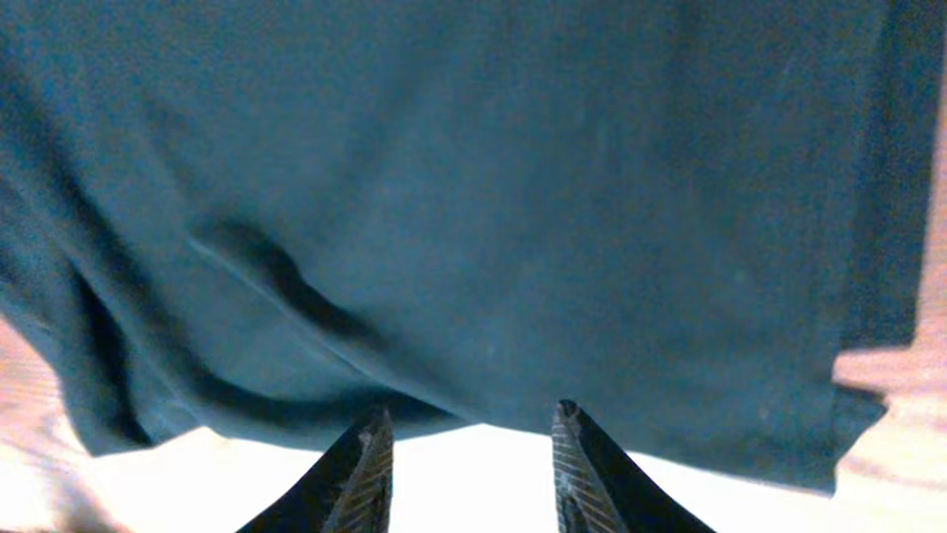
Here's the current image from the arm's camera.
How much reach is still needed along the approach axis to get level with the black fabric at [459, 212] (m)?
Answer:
About 0.161 m along the axis.
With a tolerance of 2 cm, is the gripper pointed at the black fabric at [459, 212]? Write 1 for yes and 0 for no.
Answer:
1
